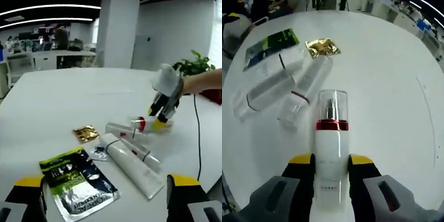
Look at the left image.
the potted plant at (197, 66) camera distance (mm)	796
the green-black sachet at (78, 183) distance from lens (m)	0.236
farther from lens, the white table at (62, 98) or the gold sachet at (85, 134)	white table
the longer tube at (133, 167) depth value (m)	0.268
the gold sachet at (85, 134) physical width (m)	0.063
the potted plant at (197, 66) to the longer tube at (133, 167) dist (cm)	97.9
